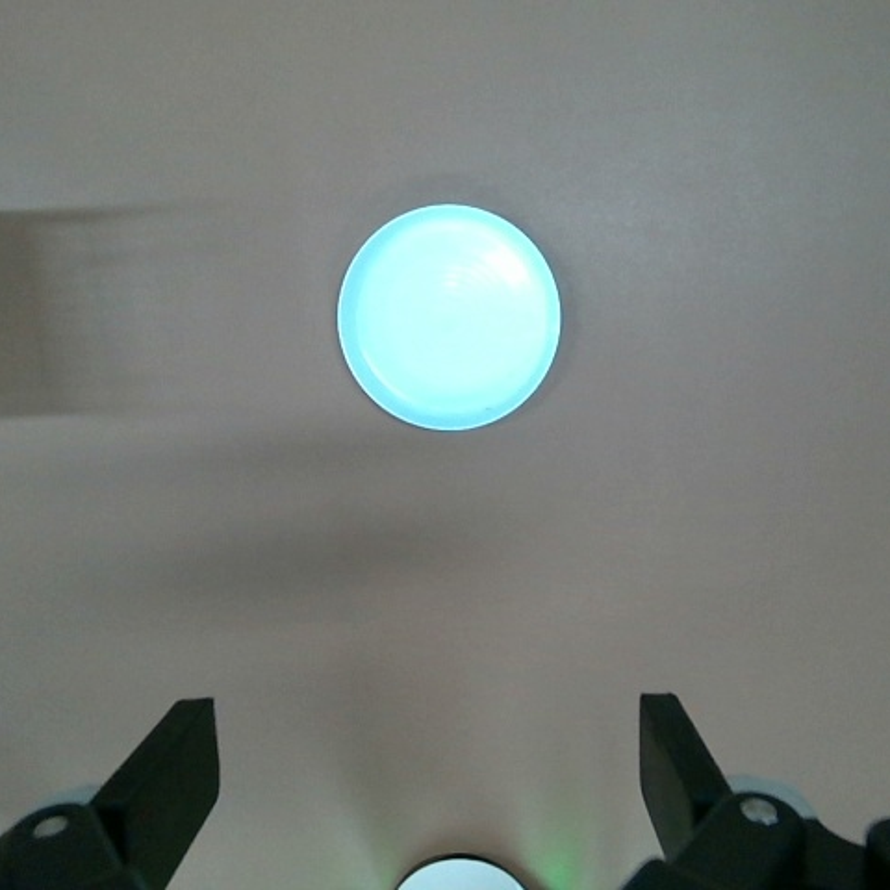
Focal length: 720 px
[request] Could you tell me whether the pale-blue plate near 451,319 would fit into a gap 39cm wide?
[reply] Yes.
